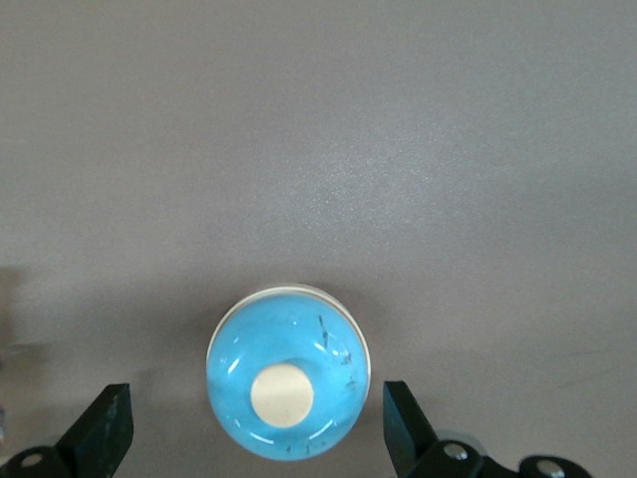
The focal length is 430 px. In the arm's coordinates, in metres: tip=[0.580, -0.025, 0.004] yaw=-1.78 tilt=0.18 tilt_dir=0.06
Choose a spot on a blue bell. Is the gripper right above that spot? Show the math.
Blue bell: at (288, 386)
Where the gripper would land: (256, 390)
Gap right in the image ~ 0.014 m
Gap up in the image ~ 0.008 m
Image right, in the arm's axes = (cos(yaw), sin(yaw)) = (cos(-1.78), sin(-1.78)) = (-0.208, -0.978)
Image up, in the arm's axes = (-sin(yaw), cos(yaw)) = (0.978, -0.208)
Move = gap right * image right + gap up * image up = 0.014 * (-0.208, -0.978) + 0.008 * (0.978, -0.208) = (0.005, -0.015) m
New position = tip + move = (0.580, -0.025) + (0.005, -0.015) = (0.585, -0.040) m
Distance to move = sqrt(0.005**2 + (-0.015)**2) = 0.016 m
Lined up (within 0.02 m)? 0.016 < 0.02, so yes
